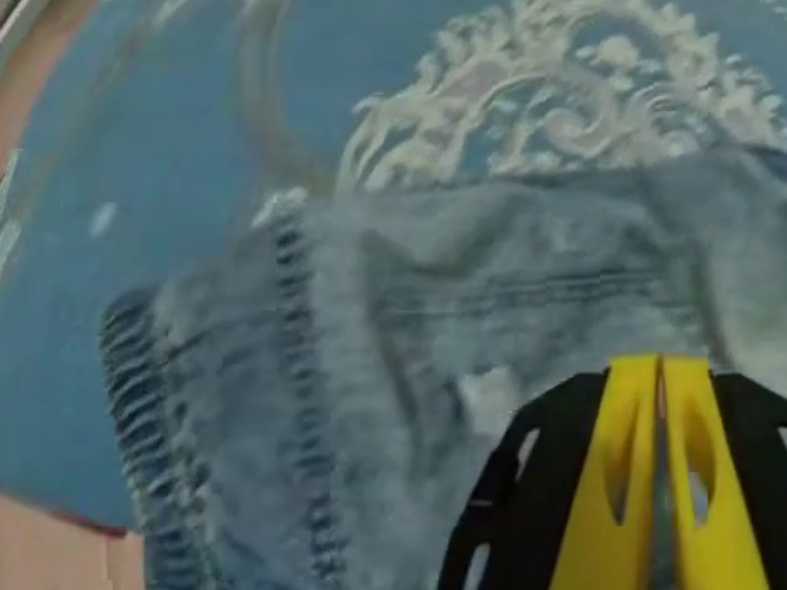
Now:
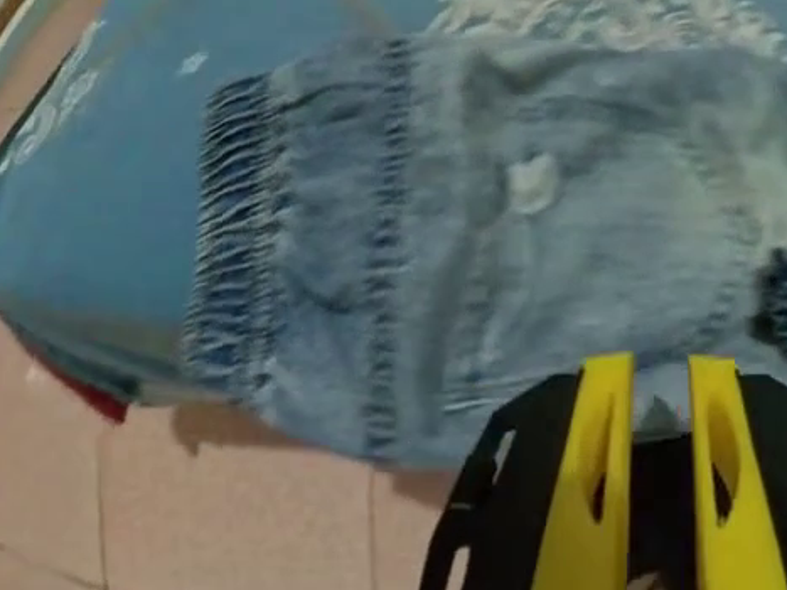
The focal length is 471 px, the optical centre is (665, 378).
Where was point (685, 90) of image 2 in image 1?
[663, 229]
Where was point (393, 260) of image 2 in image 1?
[334, 542]
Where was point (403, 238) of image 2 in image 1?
[339, 515]
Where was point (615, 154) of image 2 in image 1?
[581, 343]
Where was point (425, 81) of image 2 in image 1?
[325, 301]
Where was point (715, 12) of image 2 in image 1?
[696, 77]
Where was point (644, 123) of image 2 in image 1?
[615, 286]
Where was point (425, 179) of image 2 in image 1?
[349, 438]
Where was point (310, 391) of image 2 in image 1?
out of view
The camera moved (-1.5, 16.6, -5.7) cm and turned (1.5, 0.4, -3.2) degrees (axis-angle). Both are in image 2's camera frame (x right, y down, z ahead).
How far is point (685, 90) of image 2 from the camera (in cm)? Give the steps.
Match in image 1: (663, 229)
Lens distortion: too large to triangulate
Depth by eye ≈ 37.7 cm
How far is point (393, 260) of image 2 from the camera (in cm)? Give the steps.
Match in image 1: (334, 542)
Lens distortion: too large to triangulate
Depth by eye ≈ 27.9 cm
